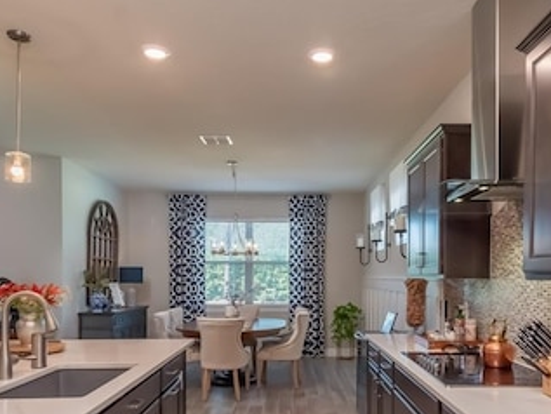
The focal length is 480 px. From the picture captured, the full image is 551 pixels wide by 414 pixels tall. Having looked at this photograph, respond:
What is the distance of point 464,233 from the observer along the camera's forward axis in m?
2.95

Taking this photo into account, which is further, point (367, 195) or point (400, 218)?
point (367, 195)

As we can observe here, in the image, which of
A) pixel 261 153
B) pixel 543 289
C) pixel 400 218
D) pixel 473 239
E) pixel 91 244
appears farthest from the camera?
pixel 91 244

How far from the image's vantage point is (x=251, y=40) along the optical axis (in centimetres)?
297

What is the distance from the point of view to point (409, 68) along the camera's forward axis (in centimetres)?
328

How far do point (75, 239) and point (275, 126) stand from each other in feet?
10.9

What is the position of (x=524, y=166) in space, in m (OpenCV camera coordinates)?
(1.05, -0.16, 2.01)

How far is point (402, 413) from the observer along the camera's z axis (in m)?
2.42

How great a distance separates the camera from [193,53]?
124 inches

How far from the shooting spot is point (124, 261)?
8209 mm

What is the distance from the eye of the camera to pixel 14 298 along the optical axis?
2.18 m

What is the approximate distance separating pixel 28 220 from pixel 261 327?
10.1ft

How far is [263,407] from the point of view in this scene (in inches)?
187

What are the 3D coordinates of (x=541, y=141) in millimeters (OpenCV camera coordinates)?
(982, -233, 1763)

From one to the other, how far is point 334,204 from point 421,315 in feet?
13.7

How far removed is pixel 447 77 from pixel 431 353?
190 centimetres

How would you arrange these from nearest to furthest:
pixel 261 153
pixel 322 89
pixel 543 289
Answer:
pixel 543 289, pixel 322 89, pixel 261 153

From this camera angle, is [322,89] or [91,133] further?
[91,133]

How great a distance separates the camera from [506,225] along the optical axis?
2.72 metres

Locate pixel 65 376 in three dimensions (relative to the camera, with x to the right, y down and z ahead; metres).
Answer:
(-1.06, 0.87, 2.41)

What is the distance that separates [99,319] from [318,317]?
3.53m

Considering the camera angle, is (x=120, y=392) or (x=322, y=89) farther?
(x=322, y=89)

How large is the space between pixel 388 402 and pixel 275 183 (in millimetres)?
4830
